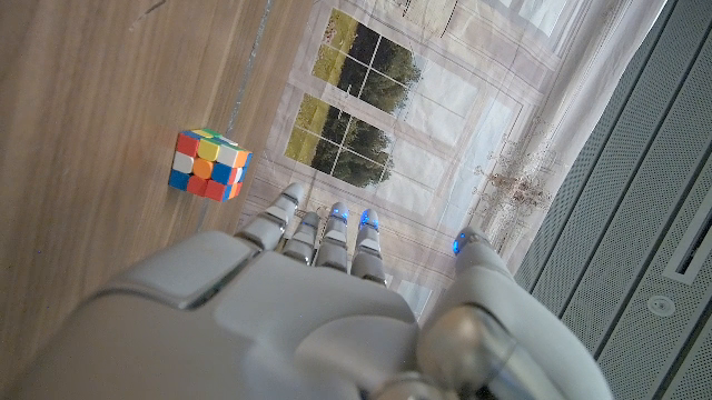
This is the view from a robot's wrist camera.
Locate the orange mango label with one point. orange mango label not visible
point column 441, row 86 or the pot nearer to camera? pot not found
Find the distance between point column 567, row 287 and the camera. Report lengths in centimeters. 130.7 centimetres
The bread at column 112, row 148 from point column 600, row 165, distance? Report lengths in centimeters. not in frame
